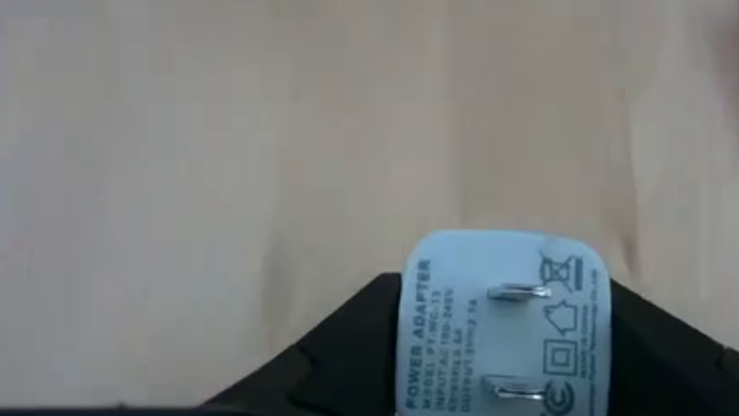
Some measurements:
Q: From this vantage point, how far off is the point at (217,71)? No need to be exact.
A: 0.16m
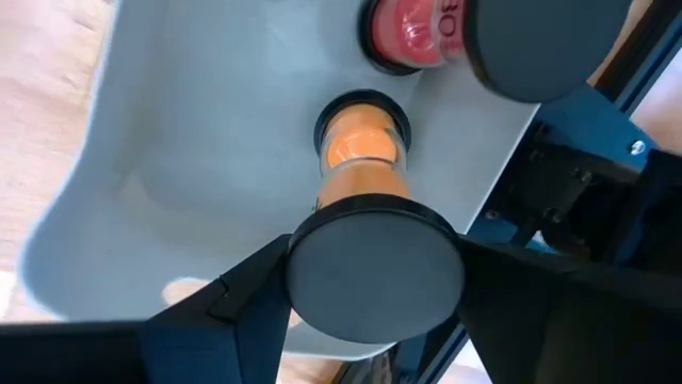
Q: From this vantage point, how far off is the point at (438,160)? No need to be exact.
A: 0.20m
